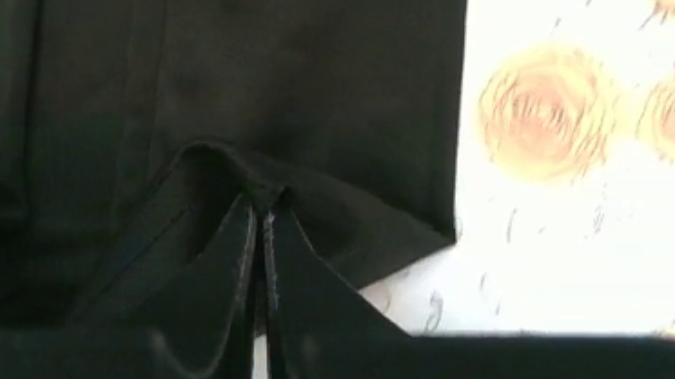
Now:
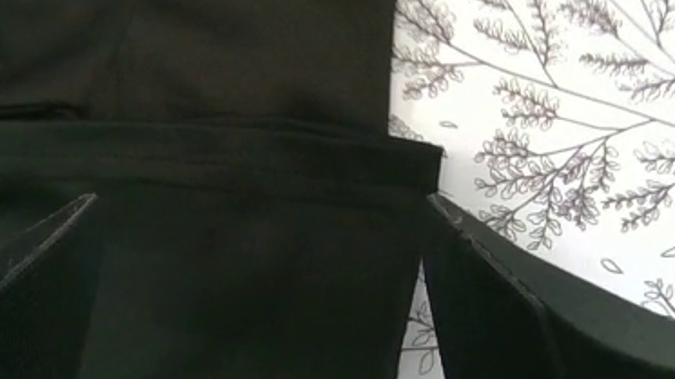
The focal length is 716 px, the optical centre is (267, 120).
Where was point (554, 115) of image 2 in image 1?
out of view
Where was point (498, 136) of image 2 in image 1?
out of view
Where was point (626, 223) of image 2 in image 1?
out of view
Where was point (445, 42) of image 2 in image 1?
out of view
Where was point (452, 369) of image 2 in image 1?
on the gripper
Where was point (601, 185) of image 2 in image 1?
out of view
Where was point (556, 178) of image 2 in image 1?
out of view
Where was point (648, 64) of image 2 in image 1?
out of view
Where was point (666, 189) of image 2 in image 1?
out of view
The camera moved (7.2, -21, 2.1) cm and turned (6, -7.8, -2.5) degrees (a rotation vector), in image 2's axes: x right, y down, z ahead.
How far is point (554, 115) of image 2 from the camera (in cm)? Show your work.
Same point in image 1: out of view, so can't triangulate
Estimated depth ≈ 20.2 cm
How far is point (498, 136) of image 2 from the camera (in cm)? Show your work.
Same point in image 1: out of view, so can't triangulate
Estimated depth ≈ 20.6 cm
